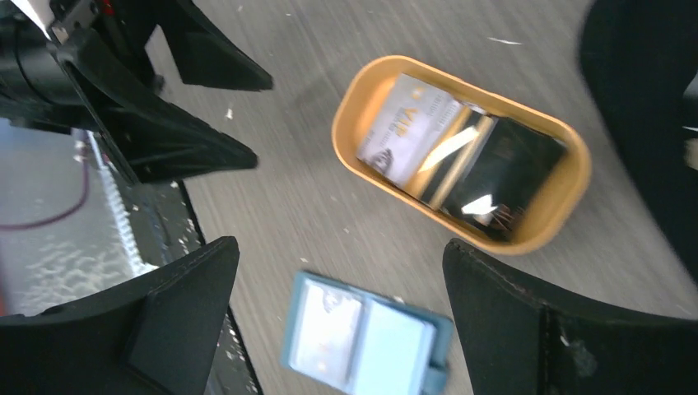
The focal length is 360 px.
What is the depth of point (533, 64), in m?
0.282
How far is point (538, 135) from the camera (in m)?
0.261
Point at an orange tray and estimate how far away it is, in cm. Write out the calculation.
Location: (560, 192)
Edge pixels: (344, 96), (571, 210)
Size in pixels = √((571 − 344)² + (210 − 96)²) = 254 px
Actual size ≈ 19.0 cm
Distance from the camera = focal length × actual size / size in pixels = 360 × 19.0 / 254 = 26.9 cm
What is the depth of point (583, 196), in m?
0.268
